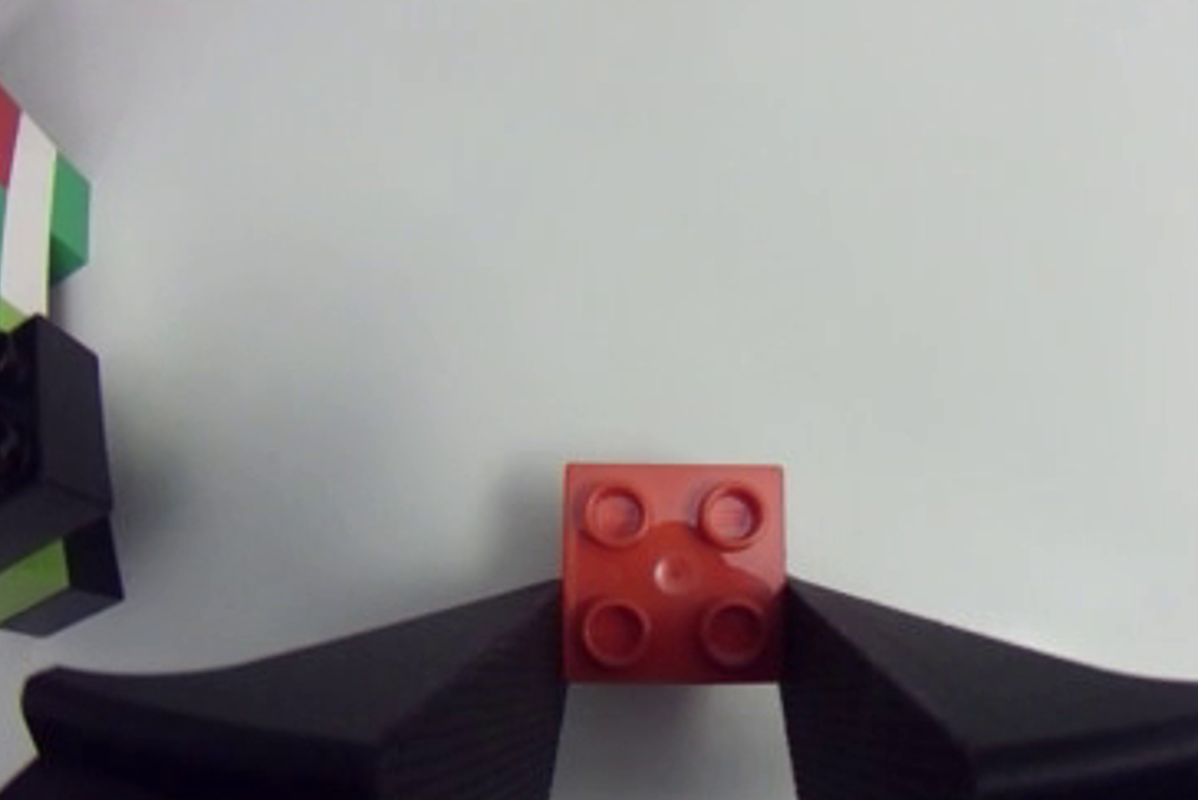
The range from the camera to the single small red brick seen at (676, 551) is 4 inches.
